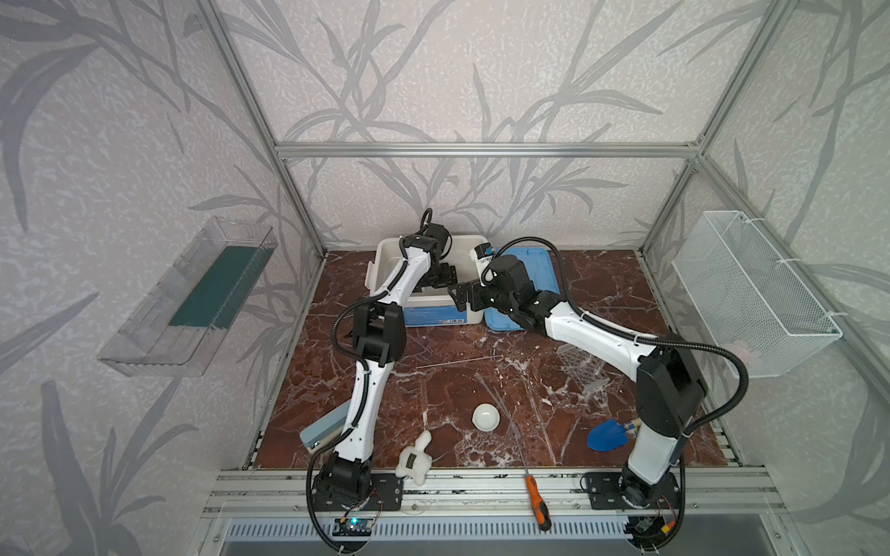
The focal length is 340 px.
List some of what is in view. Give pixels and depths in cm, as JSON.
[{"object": "clear plastic pipette", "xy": [477, 375], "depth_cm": 93.1}, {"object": "small white ceramic bowl", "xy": [486, 418], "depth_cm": 84.7}, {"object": "orange handled screwdriver", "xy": [543, 515], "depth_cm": 70.2}]
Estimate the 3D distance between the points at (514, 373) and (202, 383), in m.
0.728
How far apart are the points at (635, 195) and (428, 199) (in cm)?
68.1
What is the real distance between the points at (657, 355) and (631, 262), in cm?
78.3
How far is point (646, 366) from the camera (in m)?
0.471
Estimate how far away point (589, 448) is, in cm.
81.3
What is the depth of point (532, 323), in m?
0.633
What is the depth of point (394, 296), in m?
0.678
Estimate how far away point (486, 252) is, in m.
0.753
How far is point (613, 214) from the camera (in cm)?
117.9
